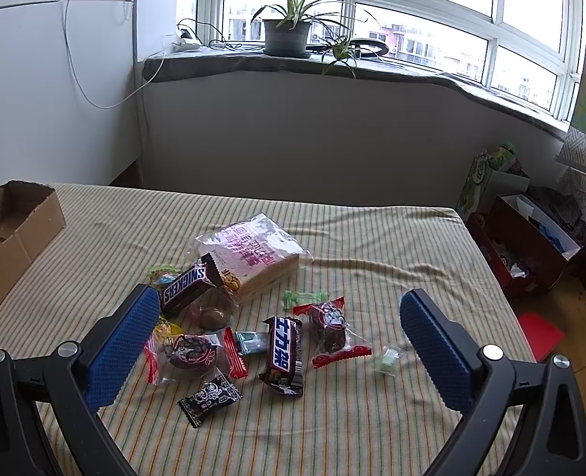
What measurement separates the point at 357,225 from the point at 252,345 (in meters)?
0.249

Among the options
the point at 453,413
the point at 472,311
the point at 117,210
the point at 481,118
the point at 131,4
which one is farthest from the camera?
the point at 481,118

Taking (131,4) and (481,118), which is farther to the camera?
(481,118)

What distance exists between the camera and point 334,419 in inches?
8.32

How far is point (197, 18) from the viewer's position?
3.600ft

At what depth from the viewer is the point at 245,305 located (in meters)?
0.303

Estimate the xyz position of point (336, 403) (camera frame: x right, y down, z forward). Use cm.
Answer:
(3.9, 14.6, 22.3)

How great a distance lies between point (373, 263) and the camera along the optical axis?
1.191 ft

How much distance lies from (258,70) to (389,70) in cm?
37.3

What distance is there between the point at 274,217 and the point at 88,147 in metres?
0.544

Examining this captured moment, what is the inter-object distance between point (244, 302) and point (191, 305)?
0.055 meters

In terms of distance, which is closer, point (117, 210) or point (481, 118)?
point (117, 210)

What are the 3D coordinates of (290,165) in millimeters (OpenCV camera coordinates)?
(-7, -214, 844)

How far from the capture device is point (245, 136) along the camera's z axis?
797 mm

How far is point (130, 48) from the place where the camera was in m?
0.620

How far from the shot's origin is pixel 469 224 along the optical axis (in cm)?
83.3

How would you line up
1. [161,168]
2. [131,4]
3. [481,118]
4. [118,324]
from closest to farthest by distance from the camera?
[118,324], [131,4], [481,118], [161,168]

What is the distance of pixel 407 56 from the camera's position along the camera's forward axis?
1.261 metres

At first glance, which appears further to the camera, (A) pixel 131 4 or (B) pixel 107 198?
(A) pixel 131 4

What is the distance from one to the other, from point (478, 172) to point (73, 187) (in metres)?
1.086

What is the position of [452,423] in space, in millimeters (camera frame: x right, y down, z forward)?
(149, 177, 200)

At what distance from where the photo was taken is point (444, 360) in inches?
3.03

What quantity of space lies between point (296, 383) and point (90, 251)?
0.310 meters
